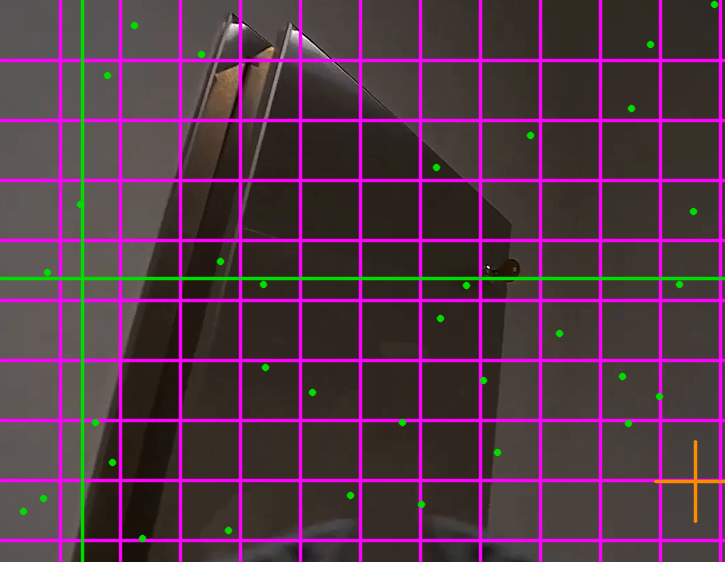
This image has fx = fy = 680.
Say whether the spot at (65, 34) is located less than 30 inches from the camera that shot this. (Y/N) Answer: Y
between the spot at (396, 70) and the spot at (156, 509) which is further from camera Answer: the spot at (396, 70)
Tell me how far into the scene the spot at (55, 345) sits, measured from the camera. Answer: 14.2 inches
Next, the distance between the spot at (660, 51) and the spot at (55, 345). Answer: 31.9 inches
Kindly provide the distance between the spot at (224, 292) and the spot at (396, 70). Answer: 13.9 inches
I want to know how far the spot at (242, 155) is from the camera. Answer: 16.7 inches
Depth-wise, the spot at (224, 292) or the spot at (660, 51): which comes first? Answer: the spot at (224, 292)
